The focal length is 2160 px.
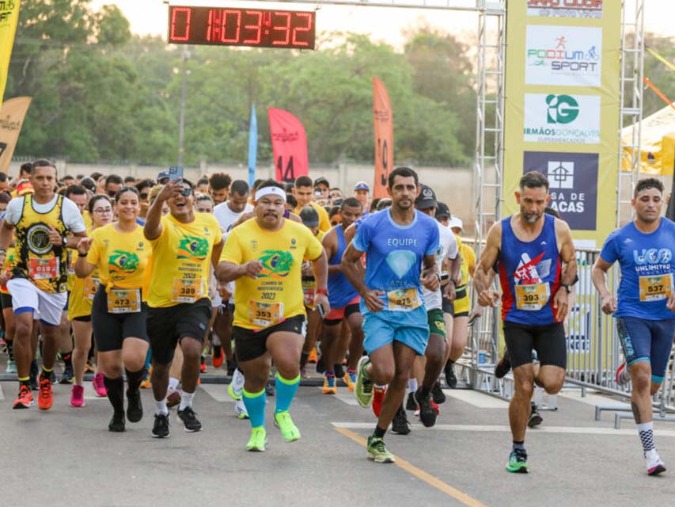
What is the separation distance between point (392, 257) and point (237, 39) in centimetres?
1022

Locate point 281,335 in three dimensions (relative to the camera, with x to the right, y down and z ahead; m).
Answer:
(-0.40, 0.58, 15.42)

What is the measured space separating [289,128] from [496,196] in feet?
52.9

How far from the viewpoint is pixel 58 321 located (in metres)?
19.3

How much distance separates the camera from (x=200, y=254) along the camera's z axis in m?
16.8

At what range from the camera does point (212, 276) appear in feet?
73.7

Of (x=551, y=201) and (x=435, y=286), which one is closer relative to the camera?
(x=435, y=286)

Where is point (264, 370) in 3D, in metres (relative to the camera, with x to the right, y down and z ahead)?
(-0.53, 0.84, 15.61)

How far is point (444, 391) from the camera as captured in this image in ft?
76.5

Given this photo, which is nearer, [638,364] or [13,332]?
[638,364]

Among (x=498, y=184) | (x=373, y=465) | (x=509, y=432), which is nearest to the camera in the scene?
(x=373, y=465)

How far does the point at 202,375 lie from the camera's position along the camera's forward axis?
922 inches

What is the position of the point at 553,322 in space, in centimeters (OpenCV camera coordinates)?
(149, 47, 1490)

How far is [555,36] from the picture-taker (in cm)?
2377

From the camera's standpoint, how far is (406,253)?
15.5 meters

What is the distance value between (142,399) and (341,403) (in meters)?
1.91

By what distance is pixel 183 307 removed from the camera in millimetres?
16732

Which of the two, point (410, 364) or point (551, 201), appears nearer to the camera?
point (410, 364)

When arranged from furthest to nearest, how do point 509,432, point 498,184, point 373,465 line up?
point 498,184, point 509,432, point 373,465

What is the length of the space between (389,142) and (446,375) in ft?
33.5

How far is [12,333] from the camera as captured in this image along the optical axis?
23916 mm

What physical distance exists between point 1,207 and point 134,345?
816 centimetres

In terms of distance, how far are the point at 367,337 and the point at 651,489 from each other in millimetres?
2581
